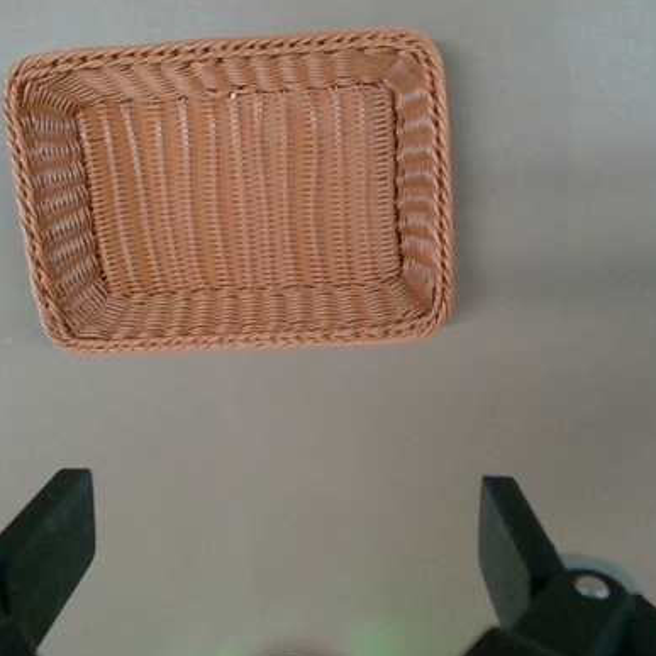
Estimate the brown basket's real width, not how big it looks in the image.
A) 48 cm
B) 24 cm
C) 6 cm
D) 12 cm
B) 24 cm

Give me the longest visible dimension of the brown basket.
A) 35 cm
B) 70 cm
A) 35 cm

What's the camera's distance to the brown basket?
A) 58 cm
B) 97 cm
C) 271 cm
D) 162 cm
A) 58 cm

